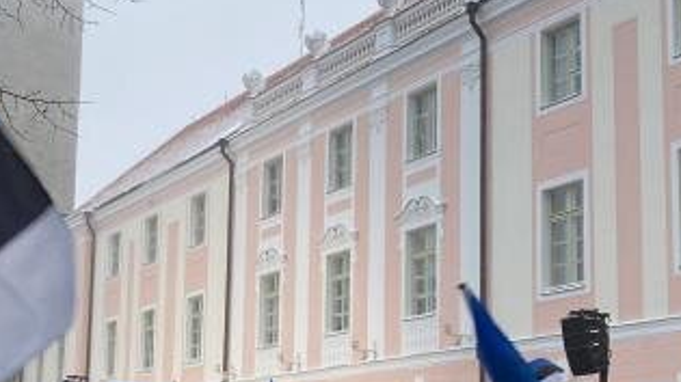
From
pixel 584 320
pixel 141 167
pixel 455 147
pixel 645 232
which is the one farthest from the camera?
pixel 141 167

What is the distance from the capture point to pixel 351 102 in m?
29.5

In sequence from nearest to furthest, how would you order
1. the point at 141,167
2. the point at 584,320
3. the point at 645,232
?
the point at 584,320
the point at 645,232
the point at 141,167

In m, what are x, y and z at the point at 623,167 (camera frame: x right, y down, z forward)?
(4.66, -0.37, 21.94)

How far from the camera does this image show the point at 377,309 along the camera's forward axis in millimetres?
27519

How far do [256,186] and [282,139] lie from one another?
166 centimetres

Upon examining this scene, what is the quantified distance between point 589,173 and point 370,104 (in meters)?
7.28

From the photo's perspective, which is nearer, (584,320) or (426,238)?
(584,320)

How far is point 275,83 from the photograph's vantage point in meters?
35.3

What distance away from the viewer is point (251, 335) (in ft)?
106

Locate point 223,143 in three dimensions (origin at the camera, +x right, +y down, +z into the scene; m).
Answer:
(-3.12, -1.27, 34.27)

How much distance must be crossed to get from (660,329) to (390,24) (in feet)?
34.5

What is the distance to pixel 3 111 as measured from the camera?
706cm

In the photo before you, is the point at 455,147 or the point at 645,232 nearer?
the point at 645,232

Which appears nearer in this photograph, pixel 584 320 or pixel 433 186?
pixel 584 320

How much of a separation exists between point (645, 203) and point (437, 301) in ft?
18.2

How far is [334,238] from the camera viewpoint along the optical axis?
2951 cm

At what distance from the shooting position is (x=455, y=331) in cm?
2517

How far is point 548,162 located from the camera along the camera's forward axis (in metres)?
23.4

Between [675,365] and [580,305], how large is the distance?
93.0 inches

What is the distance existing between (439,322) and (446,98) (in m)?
4.51

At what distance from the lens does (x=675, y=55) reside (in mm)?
21324

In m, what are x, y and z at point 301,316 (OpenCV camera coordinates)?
(-0.92, 2.98, 30.41)
